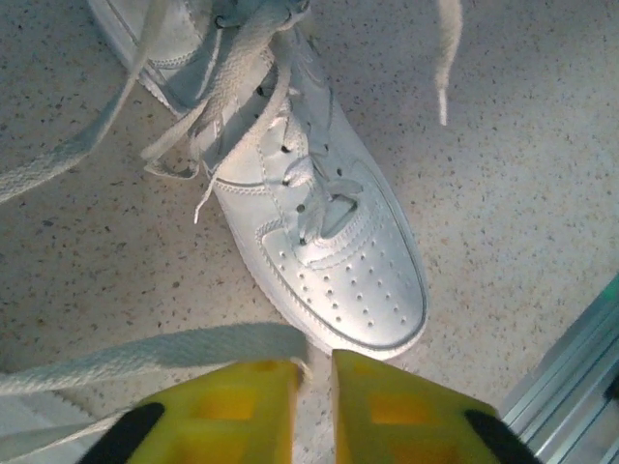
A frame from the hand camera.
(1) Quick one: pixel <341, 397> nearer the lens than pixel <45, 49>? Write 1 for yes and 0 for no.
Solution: 1
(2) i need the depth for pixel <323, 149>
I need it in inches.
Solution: 6.8 in.
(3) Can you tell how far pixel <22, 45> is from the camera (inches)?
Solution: 8.3 in.
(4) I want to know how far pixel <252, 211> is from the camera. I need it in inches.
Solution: 6.7 in.
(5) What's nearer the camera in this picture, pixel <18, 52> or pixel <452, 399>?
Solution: Pixel <452, 399>.
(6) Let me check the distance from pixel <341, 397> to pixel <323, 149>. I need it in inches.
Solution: 4.9 in.
